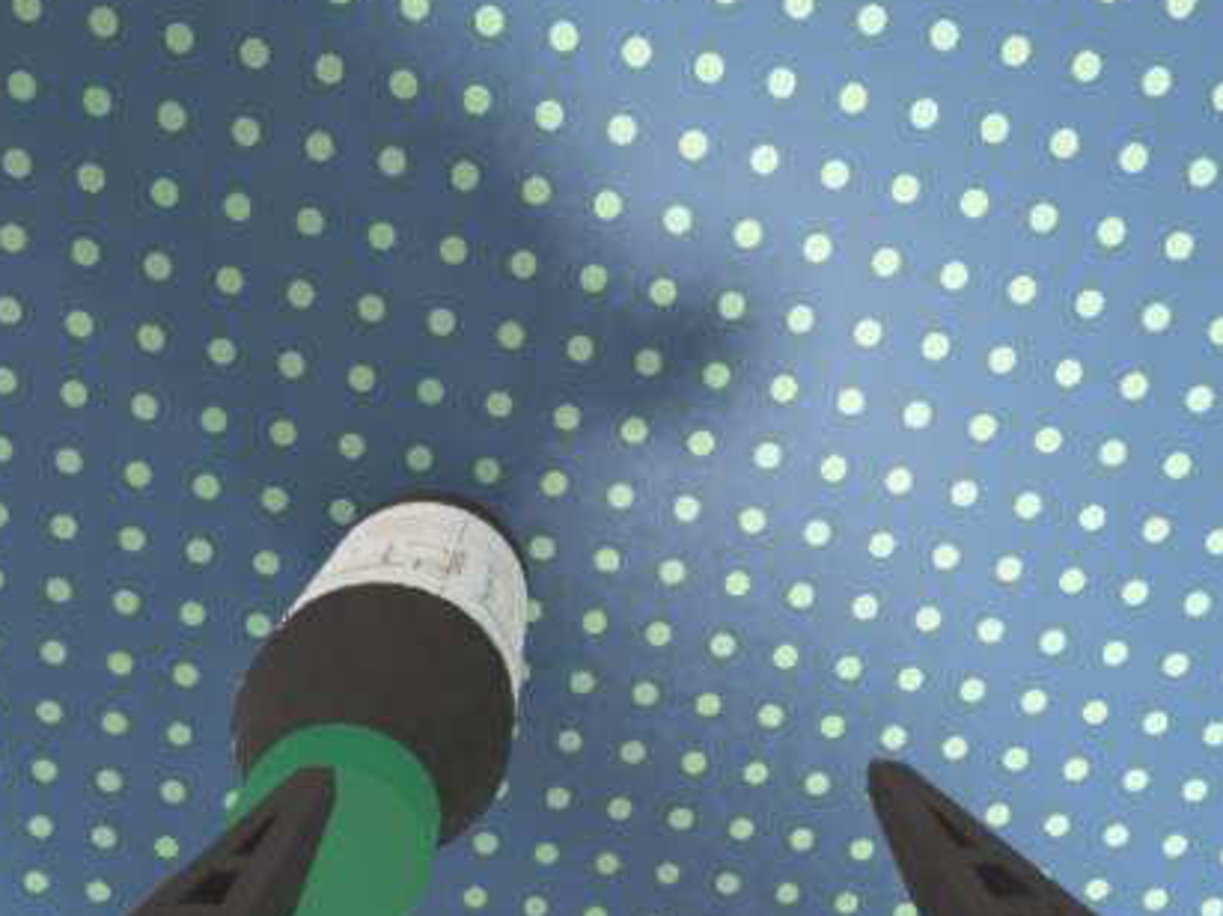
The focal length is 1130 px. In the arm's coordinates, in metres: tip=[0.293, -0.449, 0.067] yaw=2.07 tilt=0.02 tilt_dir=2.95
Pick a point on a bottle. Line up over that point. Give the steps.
Bottle: at (391, 703)
Going straight down, the gripper lands at: (582, 500)
Gap right in the image ≈ -0.031 m
Gap up in the image ≈ -0.007 m
Image right, in the arm's axes = (cos(yaw), sin(yaw)) = (cos(2.07), sin(2.07)) = (-0.479, 0.878)
Image up, in the arm's axes = (-sin(yaw), cos(yaw)) = (-0.878, -0.479)
Move = gap right × image right + gap up × image up = -0.031 × (-0.479, 0.878) + (-0.007) × (-0.878, -0.479) = (0.021, -0.024) m
Goal = tip + move = (0.293, -0.449) + (0.021, -0.024) = (0.314, -0.473) m
Distance to move = √(0.021² + (-0.024)²) = 0.032 m
Lined up already (within 0.02 m)? 0.032 ≥ 0.02, so no
